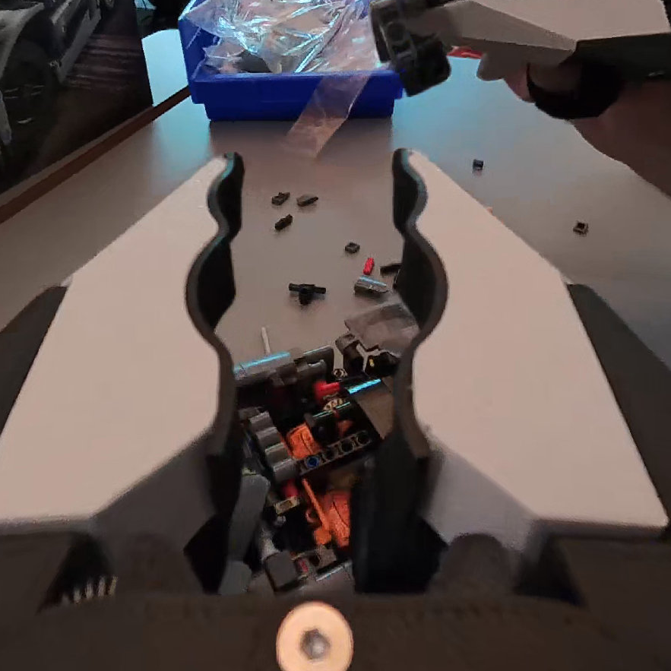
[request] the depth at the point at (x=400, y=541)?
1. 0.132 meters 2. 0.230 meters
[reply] 2. 0.230 meters
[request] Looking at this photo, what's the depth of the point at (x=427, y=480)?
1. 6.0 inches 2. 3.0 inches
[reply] 2. 3.0 inches
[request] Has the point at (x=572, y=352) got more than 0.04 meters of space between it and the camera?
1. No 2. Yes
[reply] 2. Yes
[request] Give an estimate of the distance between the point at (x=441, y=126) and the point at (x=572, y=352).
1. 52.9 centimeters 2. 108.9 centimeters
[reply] 1. 52.9 centimeters
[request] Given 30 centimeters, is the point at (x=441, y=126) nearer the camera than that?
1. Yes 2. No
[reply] 2. No
